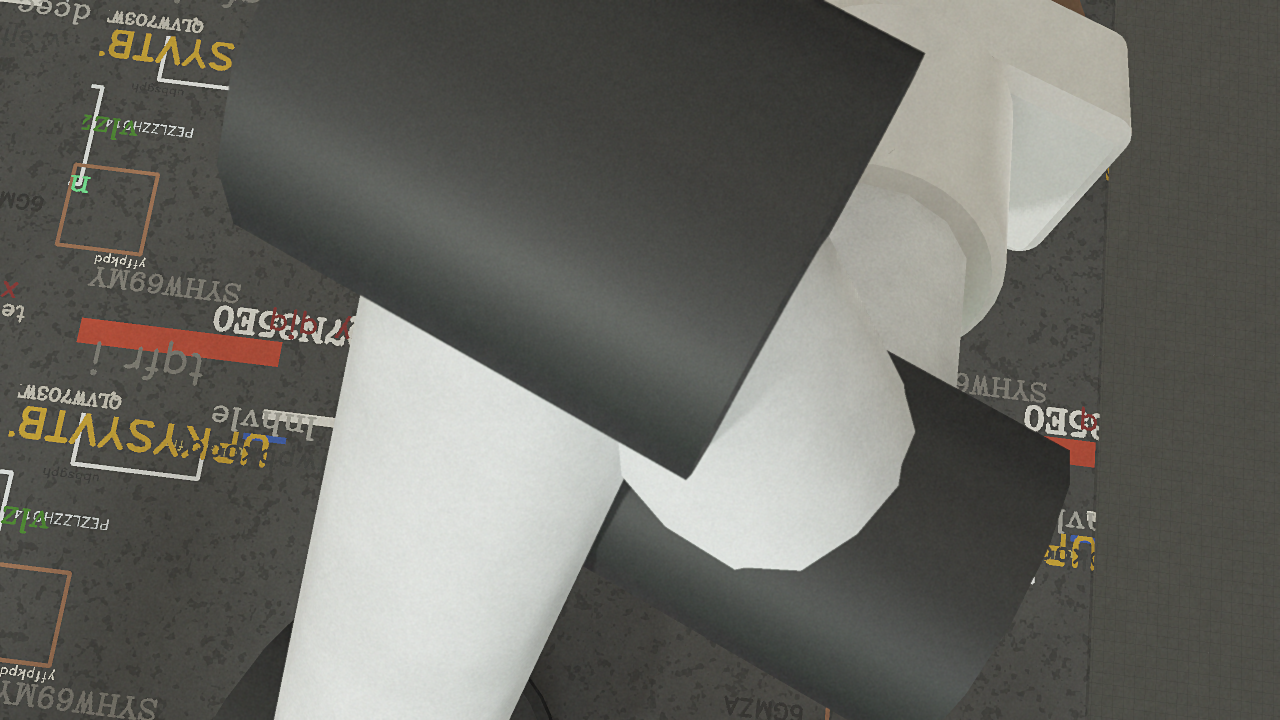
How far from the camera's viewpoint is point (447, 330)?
18.0 centimetres

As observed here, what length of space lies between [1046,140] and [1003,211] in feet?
0.179

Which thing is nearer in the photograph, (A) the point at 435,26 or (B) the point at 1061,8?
(A) the point at 435,26

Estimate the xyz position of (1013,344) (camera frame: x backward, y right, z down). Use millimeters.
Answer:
(-564, 159, -7)

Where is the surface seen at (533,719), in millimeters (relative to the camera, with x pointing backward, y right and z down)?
(-489, -39, 133)

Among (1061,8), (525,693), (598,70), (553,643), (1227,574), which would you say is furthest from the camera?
(1227,574)

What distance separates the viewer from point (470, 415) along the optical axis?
19.6cm

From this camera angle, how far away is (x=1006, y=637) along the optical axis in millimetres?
535

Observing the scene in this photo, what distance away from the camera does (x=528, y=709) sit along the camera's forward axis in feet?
1.608

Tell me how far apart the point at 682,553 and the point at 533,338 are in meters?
0.084

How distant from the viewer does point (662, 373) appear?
164 mm

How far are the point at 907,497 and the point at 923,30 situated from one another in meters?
0.137

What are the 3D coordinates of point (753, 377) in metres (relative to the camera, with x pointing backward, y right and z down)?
(-0.196, 0.017, 0.003)

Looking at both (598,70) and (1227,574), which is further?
(1227,574)

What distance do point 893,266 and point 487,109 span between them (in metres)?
0.139

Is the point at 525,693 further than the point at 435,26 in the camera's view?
Yes

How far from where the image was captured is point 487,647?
0.808 ft

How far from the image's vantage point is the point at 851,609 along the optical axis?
23.4 cm

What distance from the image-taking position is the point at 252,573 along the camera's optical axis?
53.4 cm

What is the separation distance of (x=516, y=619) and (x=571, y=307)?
96mm

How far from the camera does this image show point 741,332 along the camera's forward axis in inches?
6.18

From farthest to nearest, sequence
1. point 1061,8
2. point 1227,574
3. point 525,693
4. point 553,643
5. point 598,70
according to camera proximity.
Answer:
point 1227,574 > point 553,643 > point 525,693 > point 1061,8 > point 598,70

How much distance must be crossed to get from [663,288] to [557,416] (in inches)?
1.70
